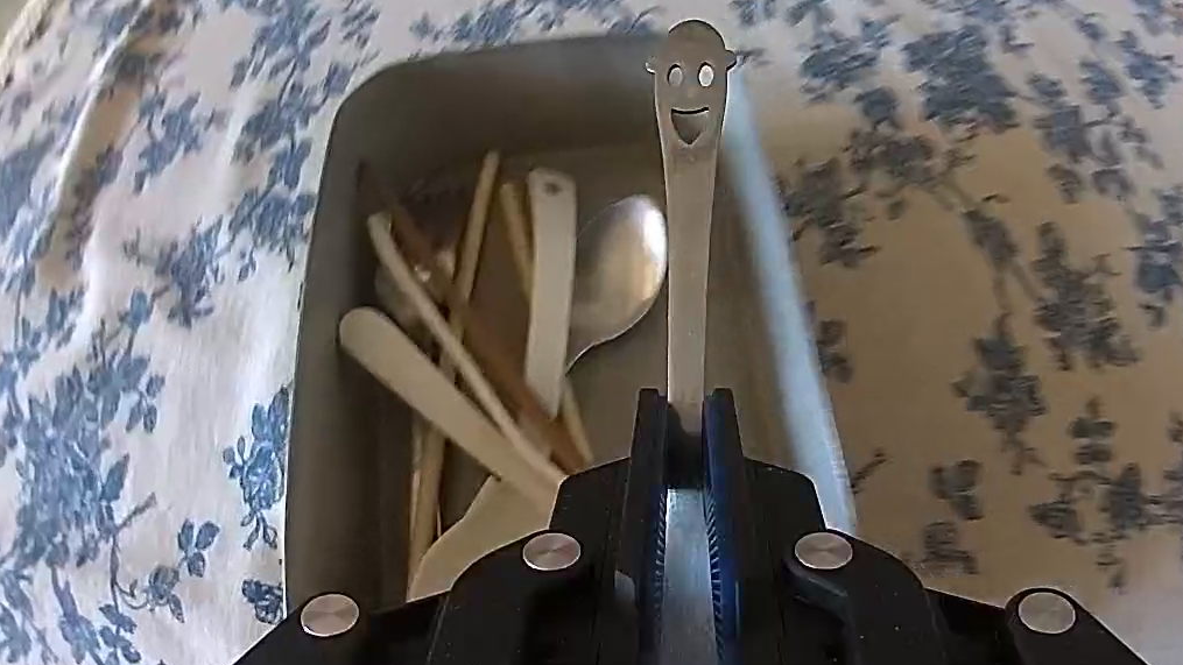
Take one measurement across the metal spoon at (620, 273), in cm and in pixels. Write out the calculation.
True size ≈ 4.4 cm
Endpoints: (611, 342), (632, 195)
Size in pixels = √((632 − 611)² + (342 − 195)²) = 148 px
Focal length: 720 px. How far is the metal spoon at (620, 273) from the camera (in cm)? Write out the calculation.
Depth = focal length × true size ÷ size in pixels = 720 × 4.4 ÷ 148 = 21.4 cm
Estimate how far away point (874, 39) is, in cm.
29.8
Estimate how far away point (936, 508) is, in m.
0.190
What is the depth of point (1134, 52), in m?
0.310
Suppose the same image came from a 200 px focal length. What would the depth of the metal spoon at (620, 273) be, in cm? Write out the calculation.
Depth = focal length × true size ÷ size in pixels = 200 × 4.4 ÷ 148 = 5.9 cm
